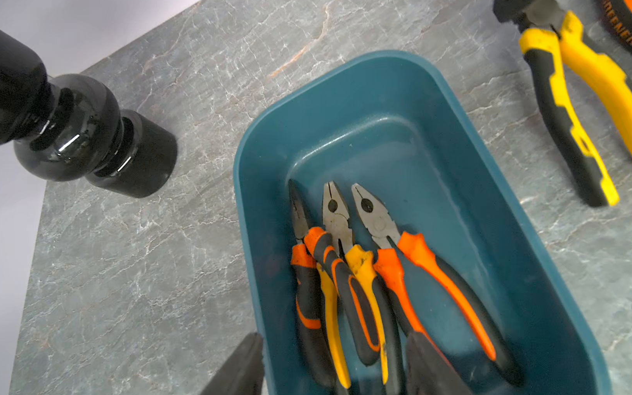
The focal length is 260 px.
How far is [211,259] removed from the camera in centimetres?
27.7

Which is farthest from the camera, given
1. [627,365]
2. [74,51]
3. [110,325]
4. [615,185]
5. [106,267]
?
[74,51]

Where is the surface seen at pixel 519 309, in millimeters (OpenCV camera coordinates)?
(130, 67, 160)

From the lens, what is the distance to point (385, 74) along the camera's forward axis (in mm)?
202

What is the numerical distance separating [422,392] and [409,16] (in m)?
0.309

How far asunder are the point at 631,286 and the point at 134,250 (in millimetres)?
447

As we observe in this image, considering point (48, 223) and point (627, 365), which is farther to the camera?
point (48, 223)

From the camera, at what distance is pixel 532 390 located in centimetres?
14.6

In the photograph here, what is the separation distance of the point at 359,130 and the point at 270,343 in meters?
0.183

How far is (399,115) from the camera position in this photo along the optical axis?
235 mm

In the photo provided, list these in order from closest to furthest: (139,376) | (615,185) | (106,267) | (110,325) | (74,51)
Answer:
(615,185) < (139,376) < (110,325) < (106,267) < (74,51)

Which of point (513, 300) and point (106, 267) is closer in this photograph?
point (513, 300)

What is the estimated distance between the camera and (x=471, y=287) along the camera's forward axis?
185 mm

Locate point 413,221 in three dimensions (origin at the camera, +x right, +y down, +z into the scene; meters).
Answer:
(0.081, 0.019, 0.212)

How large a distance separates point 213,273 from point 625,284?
1.059 ft

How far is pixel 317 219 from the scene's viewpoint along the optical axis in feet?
0.792

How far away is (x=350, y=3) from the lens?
0.988ft

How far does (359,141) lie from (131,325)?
0.304 metres

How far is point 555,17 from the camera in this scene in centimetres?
16.2

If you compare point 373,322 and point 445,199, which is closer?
point 373,322

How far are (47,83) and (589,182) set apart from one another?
442 mm

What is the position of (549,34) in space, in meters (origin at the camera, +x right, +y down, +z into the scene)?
(0.151, -0.098, 0.161)

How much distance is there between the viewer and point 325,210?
226mm
